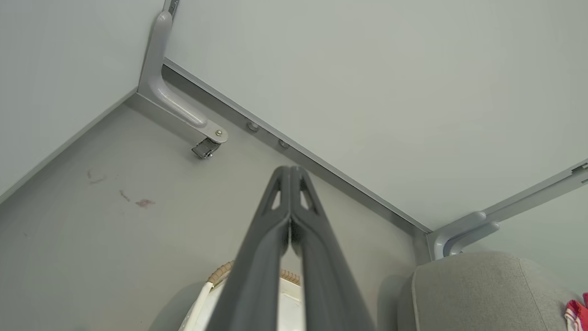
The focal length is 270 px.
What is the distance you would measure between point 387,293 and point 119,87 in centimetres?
77.6

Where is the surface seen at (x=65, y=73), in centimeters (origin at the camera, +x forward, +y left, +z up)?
(30.4, 27.6, 11.1)

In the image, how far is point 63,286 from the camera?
0.37 metres

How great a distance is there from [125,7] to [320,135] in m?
0.48

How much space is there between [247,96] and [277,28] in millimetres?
178

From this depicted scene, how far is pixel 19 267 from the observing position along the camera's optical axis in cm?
35.0

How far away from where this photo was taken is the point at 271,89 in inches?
24.95

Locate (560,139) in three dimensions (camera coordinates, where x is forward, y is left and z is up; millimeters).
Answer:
(599, -594, 57)

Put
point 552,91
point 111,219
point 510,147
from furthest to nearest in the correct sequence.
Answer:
point 510,147 → point 552,91 → point 111,219

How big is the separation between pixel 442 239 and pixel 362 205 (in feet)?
0.87

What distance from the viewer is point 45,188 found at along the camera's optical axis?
41.9 centimetres

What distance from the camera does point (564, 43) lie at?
0.47 m

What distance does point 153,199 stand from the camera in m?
0.51

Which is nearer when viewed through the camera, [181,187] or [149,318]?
[149,318]

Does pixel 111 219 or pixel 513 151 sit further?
pixel 513 151

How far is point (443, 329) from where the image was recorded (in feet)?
1.68

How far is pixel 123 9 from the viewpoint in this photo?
33.4cm

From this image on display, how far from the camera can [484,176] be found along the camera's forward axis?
70.0cm

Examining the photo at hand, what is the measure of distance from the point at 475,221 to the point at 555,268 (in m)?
0.40

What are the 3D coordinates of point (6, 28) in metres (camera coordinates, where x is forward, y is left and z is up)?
(0.201, 0.242, 0.115)

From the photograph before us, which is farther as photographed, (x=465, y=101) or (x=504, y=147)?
(x=504, y=147)

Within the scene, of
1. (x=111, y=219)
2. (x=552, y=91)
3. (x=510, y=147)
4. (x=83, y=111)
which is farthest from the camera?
(x=510, y=147)

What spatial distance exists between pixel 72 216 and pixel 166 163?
7.65 inches
